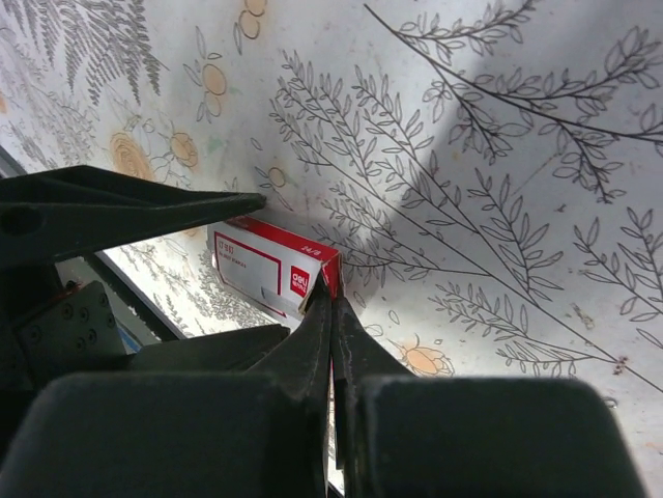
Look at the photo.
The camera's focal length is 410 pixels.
does the point at (160,121) sit further than 0.09 metres away from the lens
yes
Is the point at (0,241) located more distant from the camera compared to the point at (68,143)?
no
Distance of the point at (479,200) from the lens?
approximately 0.112 metres
Quick one: depth of the point at (424,39)?
approximately 0.101 metres
what is distance between the point at (558,163) and the point at (479,200)
approximately 0.022 metres
Give the depth of the point at (558,163) relative to the camera.
approximately 0.095 metres
What's the distance between the point at (326,363) and the point at (160,121)?
approximately 0.152 metres
Distance of the point at (424,39) relative to the point at (0,241)?
approximately 0.122 metres
